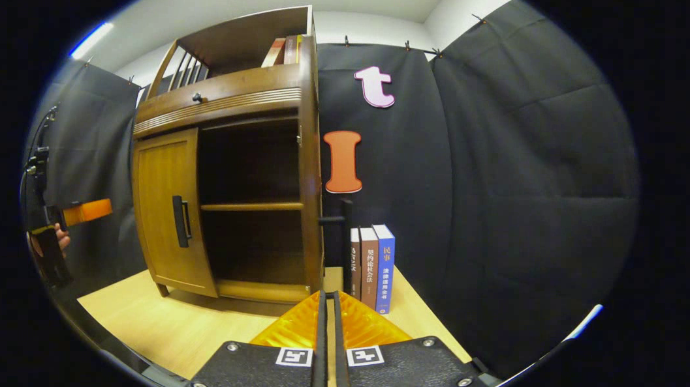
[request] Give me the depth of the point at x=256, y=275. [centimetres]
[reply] Approx. 62.2 cm
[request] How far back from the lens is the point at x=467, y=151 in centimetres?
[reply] Approx. 91.4 cm
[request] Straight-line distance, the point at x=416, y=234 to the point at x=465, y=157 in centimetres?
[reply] Approx. 50.7 cm
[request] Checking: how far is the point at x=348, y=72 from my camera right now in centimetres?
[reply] Approx. 94.8 cm
